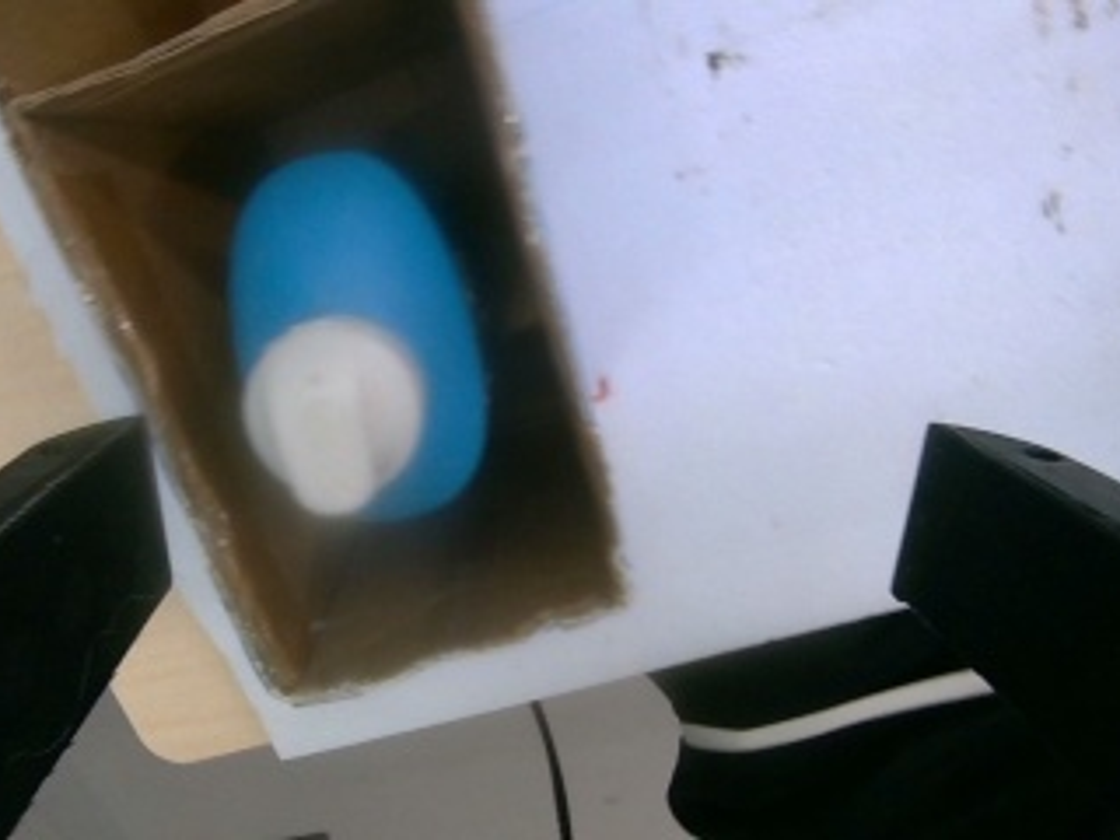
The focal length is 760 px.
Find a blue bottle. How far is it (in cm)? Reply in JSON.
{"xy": [358, 330], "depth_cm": 13.8}
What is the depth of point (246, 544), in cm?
19.5
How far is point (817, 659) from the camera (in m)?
0.462
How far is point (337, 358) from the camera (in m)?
0.133
